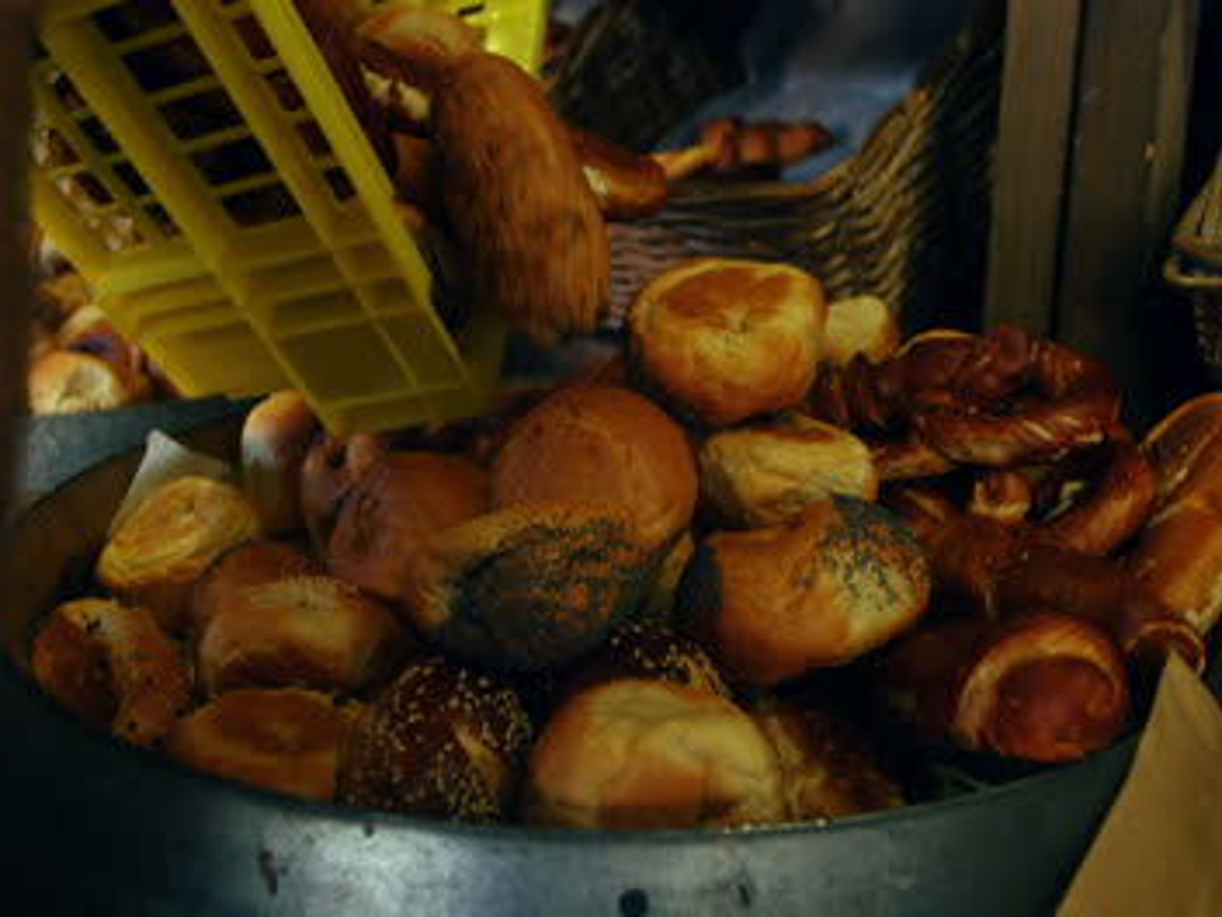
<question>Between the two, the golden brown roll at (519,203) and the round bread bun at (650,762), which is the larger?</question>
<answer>golden brown roll</answer>
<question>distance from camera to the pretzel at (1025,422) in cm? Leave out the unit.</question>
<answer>69.5</answer>
